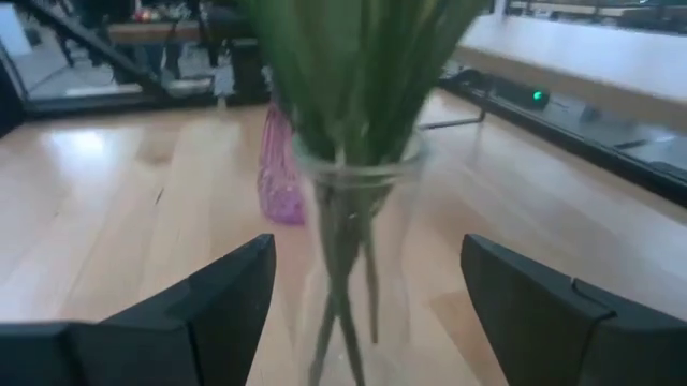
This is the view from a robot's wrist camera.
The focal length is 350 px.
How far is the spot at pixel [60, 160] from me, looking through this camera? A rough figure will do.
42 cm

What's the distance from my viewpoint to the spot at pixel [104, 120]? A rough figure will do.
53 cm

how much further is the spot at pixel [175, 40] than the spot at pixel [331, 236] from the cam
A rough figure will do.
143 cm

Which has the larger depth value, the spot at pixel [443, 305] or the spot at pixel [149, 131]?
the spot at pixel [149, 131]

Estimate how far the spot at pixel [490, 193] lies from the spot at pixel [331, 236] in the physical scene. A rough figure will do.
27 cm

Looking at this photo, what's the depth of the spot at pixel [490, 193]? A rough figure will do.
35 cm

